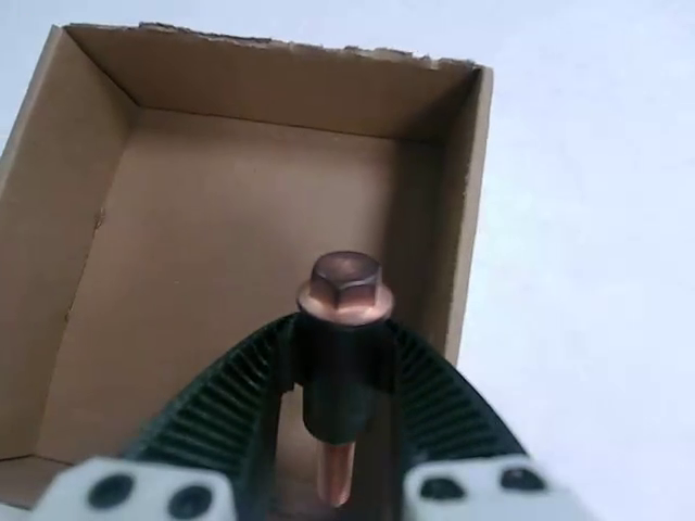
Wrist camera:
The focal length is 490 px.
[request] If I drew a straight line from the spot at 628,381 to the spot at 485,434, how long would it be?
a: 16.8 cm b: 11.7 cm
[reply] b
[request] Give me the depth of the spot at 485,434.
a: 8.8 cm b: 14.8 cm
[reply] a
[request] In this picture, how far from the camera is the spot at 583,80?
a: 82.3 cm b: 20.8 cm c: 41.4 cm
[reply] b
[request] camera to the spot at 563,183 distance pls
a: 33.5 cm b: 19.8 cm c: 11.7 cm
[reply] b
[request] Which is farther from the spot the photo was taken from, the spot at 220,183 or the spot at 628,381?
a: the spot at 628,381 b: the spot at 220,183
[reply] b
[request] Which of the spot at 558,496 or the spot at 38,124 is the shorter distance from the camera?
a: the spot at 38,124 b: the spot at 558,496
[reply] b
